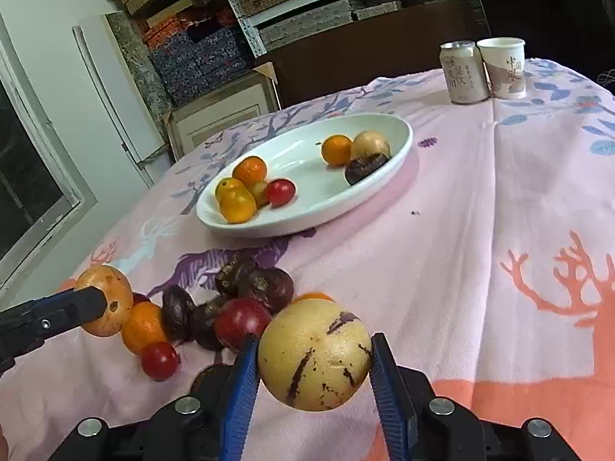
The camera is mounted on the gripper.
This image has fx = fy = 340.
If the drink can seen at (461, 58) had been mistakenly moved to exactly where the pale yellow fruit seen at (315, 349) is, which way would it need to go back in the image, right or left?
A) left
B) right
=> B) right
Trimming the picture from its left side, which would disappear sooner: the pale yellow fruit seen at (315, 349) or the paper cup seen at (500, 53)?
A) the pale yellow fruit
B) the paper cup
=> A) the pale yellow fruit
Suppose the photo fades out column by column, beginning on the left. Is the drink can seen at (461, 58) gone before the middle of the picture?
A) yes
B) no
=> B) no
